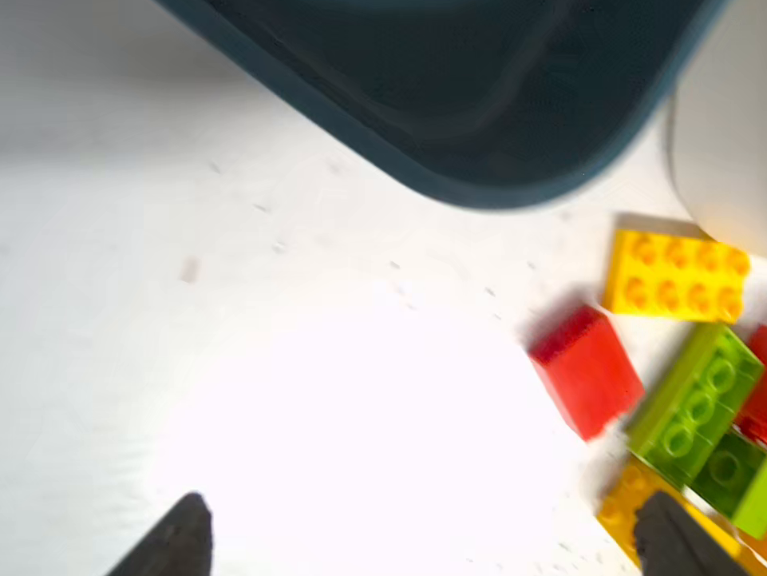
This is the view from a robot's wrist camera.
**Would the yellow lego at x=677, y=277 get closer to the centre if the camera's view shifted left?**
no

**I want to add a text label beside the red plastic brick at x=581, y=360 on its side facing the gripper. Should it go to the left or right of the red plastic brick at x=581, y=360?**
left

